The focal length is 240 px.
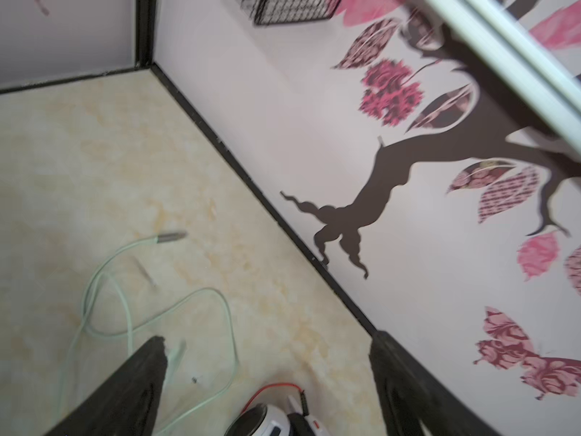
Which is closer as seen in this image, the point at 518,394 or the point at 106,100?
the point at 106,100

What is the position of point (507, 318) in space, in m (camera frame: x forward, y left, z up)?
(0.435, -0.343, -0.149)

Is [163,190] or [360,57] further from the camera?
[163,190]

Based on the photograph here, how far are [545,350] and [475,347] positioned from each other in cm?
9.0

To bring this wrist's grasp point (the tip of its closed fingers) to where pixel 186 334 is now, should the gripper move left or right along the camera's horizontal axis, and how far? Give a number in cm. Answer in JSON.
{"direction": "left", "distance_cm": 15.0}

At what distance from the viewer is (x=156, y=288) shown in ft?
1.21

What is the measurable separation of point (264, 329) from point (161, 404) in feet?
0.57

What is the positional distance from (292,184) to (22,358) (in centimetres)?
47.0

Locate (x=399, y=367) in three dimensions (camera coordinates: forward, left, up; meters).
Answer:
(0.081, -0.033, -0.043)

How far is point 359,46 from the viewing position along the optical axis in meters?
0.34

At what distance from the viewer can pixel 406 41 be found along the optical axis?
31.3 centimetres

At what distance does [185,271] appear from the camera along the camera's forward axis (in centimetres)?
39.9

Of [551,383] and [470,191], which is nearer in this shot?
[470,191]

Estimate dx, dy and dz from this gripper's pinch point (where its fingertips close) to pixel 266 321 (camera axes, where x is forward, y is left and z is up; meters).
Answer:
(0.342, 0.035, -0.124)

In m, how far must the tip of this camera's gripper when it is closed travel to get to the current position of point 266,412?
0.29

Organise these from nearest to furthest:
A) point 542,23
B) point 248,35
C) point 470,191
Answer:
point 542,23, point 470,191, point 248,35

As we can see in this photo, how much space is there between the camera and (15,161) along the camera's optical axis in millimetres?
330

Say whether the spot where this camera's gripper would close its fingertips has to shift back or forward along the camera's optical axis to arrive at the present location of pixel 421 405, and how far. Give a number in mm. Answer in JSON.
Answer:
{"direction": "back", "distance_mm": 24}

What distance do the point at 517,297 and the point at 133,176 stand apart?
650 mm

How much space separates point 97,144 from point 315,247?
47.3 centimetres

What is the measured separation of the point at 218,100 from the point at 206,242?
30.0cm

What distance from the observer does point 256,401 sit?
38.1 centimetres

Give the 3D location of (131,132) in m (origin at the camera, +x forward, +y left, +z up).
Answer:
(0.446, 0.314, 0.158)

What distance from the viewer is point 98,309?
1.050 ft

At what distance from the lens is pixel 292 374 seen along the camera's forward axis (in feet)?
1.40

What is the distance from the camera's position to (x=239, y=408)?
36.5 cm

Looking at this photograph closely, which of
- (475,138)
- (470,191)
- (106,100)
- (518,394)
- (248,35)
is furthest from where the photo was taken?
(518,394)
